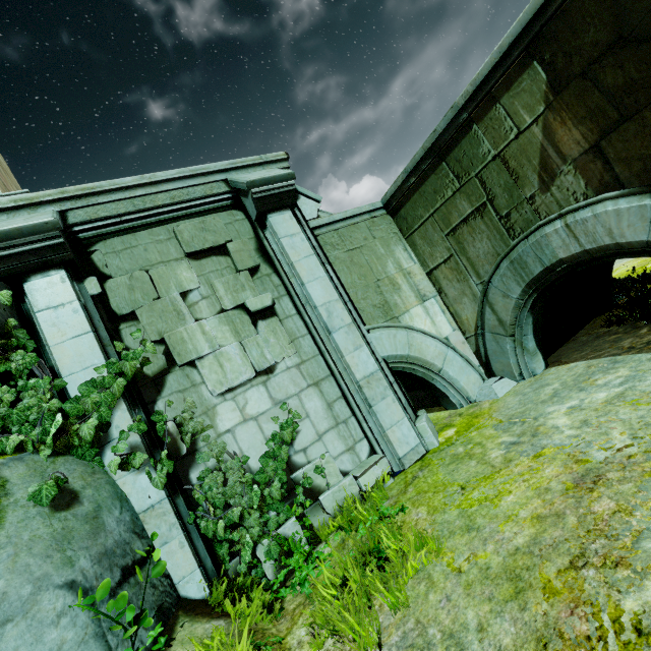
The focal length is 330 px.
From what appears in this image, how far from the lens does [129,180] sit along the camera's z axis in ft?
16.7

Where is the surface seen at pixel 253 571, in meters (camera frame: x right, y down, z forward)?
(-0.94, 3.21, 4.25)

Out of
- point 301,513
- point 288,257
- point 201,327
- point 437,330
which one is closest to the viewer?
point 301,513

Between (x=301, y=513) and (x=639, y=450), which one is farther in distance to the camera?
(x=301, y=513)

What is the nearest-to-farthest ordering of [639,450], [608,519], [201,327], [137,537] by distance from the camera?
1. [608,519]
2. [639,450]
3. [137,537]
4. [201,327]

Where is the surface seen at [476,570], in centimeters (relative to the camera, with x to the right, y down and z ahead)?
(128, 207, 276)

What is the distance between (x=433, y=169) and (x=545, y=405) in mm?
4590

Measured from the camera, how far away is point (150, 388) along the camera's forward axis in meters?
4.58

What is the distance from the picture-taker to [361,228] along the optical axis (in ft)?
23.7

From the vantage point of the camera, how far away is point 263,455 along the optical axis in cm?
468

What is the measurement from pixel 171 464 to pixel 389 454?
3.19 meters

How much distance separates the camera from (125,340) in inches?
184

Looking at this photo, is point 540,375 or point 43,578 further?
point 540,375

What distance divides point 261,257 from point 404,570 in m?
4.84

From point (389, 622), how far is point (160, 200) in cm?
611

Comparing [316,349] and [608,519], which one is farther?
[316,349]

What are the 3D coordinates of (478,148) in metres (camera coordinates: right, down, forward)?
(2.56, -2.97, 5.45)

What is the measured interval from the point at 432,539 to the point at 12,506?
393 cm

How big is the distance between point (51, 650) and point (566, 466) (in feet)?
15.7

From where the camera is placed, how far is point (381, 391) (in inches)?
212

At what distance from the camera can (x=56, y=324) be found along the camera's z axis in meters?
4.09

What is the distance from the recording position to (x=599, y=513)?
103 inches

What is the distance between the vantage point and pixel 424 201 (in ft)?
22.1
